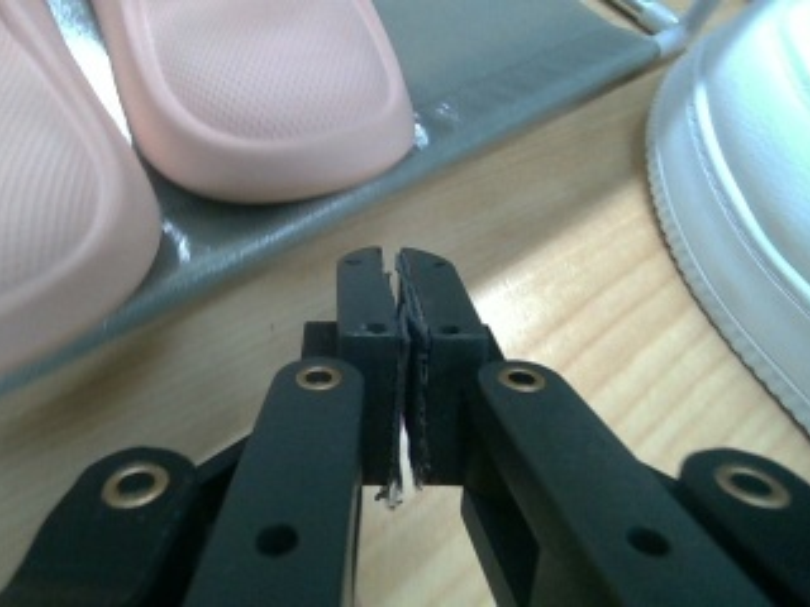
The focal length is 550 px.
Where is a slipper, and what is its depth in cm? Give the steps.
Location: (267, 99)
Opposite edges: (122, 101), (408, 101)
Apparent span = 408 - 122 = 286 px
True span ~ 8.5 cm
Distance = focal length * true span / apparent span = 550 * 8.5 / 286 = 16.3 cm
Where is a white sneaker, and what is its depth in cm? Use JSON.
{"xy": [770, 122], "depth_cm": 16.7}
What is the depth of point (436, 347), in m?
0.08
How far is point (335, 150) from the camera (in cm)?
15.7
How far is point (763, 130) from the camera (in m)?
0.17
